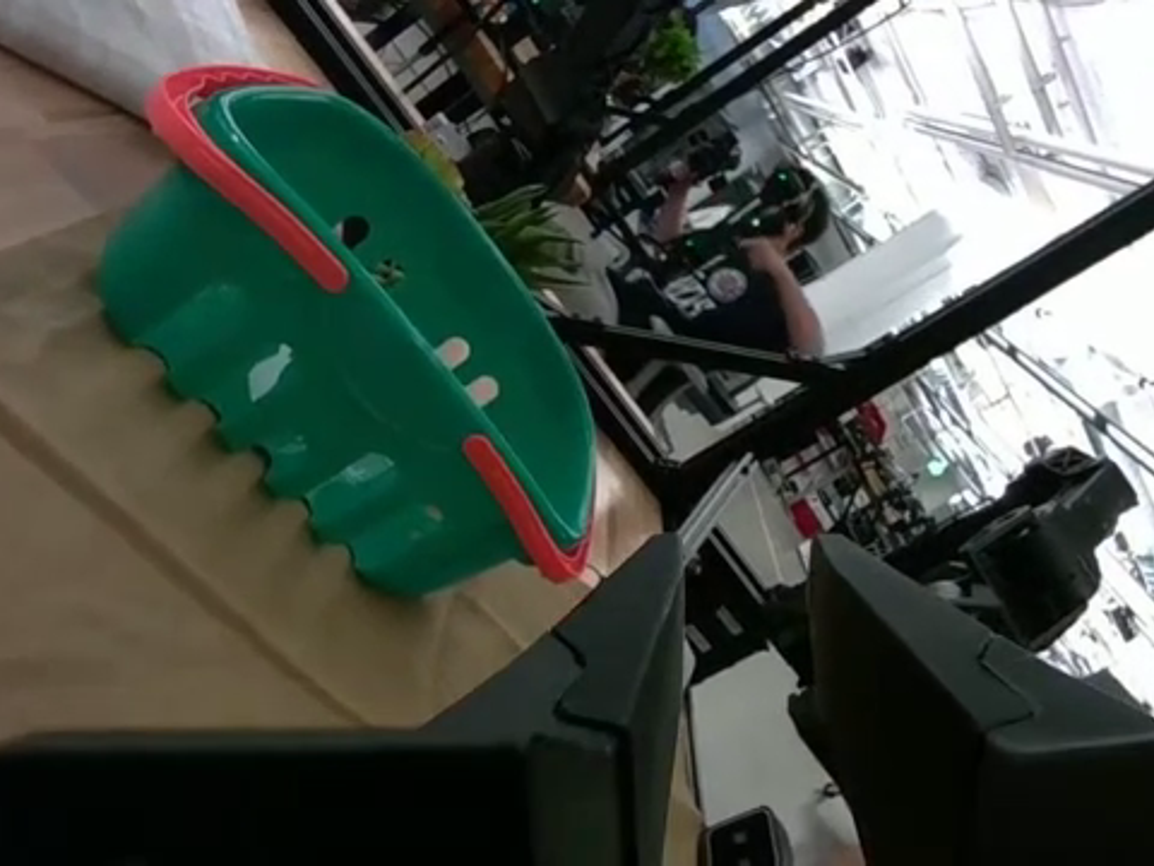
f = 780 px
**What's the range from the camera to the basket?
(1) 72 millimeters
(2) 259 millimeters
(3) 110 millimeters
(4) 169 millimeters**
(2) 259 millimeters

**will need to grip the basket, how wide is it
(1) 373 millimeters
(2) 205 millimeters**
(2) 205 millimeters

